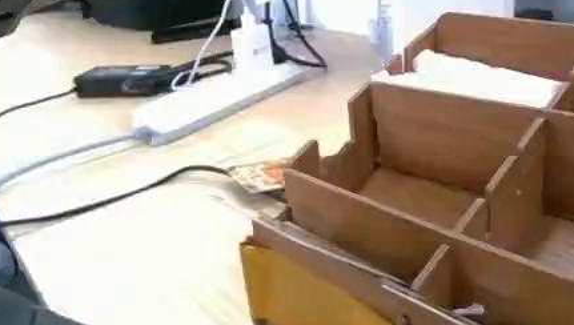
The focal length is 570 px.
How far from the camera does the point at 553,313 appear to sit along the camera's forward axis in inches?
7.57

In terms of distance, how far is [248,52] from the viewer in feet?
2.05

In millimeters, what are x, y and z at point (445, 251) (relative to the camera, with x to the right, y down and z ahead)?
(60, 33, 214)

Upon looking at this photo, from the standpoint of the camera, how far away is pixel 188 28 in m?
1.01

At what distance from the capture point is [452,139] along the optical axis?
10.94 inches

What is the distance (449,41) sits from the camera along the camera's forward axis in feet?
1.04

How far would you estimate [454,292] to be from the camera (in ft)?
0.73

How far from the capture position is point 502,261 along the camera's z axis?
0.654 feet

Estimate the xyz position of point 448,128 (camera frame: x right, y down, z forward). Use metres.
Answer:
(0.080, -0.017, 0.277)

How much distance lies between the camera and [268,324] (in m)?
0.30

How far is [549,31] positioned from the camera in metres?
0.27
